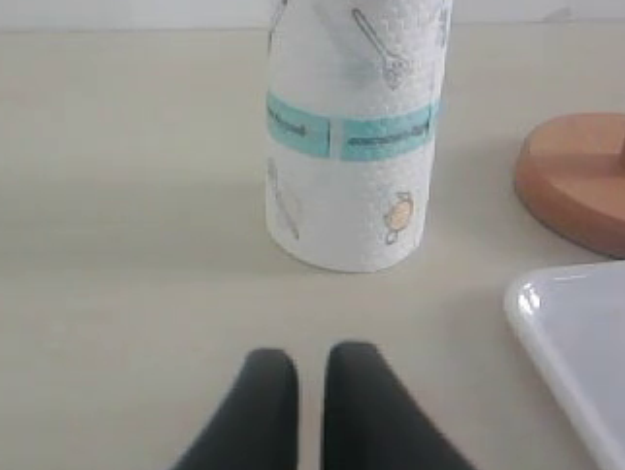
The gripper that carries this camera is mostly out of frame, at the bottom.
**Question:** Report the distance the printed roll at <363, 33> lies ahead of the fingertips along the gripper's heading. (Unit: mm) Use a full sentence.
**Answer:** Along the tool axis, the printed roll at <363, 33> sits beyond the tool tip by 283 millimeters.

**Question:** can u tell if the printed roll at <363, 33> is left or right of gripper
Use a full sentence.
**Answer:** The lateral correction needed for the printed roll at <363, 33> is to the right.

